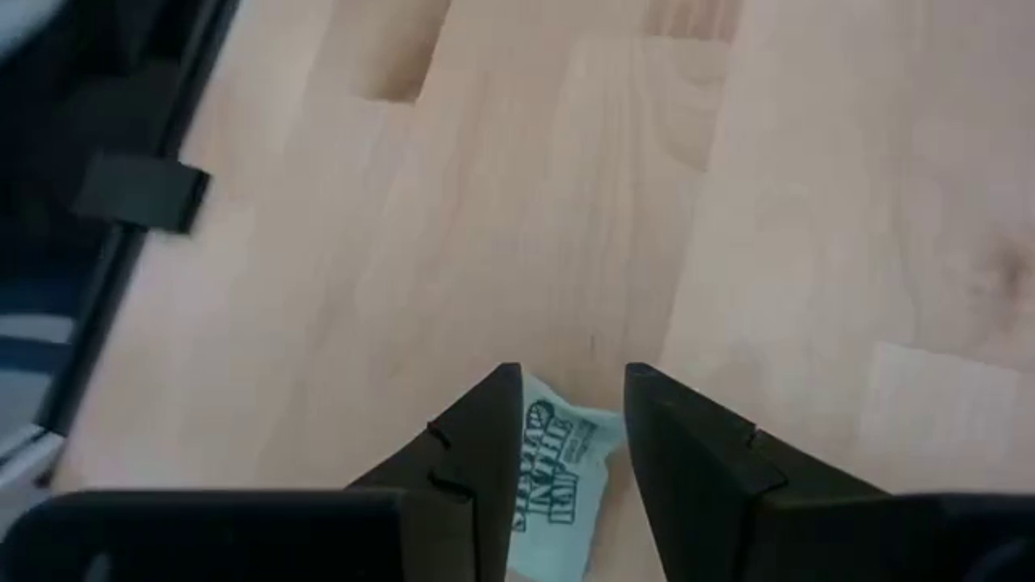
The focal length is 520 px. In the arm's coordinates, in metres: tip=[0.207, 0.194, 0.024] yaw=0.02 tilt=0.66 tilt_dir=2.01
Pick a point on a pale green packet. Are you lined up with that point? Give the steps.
Pale green packet: at (573, 435)
Going straight down, the gripper lands at: (596, 390)
Gap right in the image ~ -0.006 m
Gap up in the image ~ -0.012 m
Image right, in the arm's axes = (cos(yaw), sin(yaw)) = (cos(0.02), sin(0.02)) = (1.000, 0.020)
Image up, in the arm's axes = (-sin(yaw), cos(yaw)) = (-0.020, 1.000)
Move = gap right * image right + gap up * image up = -0.006 * (1.000, 0.020) + (-0.012) * (-0.020, 1.000) = (-0.006, -0.012) m
New position = tip + move = (0.207, 0.194) + (-0.006, -0.012) = (0.201, 0.182) m
Length of the move = sqrt((-0.006)**2 + (-0.012)**2) = 0.013 m
Lined up (within 0.02 m)? 0.013 < 0.02, so yes
